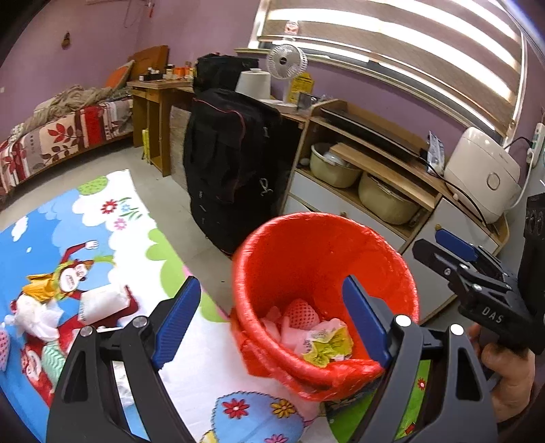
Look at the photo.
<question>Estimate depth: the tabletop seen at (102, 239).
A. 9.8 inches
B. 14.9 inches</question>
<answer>A. 9.8 inches</answer>
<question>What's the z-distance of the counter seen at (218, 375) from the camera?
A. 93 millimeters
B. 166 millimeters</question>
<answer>B. 166 millimeters</answer>
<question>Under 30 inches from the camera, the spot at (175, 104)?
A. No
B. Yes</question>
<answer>A. No</answer>
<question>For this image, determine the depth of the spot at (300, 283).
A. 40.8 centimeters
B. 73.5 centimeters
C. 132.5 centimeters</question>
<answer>A. 40.8 centimeters</answer>
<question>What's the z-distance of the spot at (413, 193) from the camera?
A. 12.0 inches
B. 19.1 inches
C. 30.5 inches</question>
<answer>B. 19.1 inches</answer>
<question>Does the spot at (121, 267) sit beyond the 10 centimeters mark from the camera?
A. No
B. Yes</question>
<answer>B. Yes</answer>
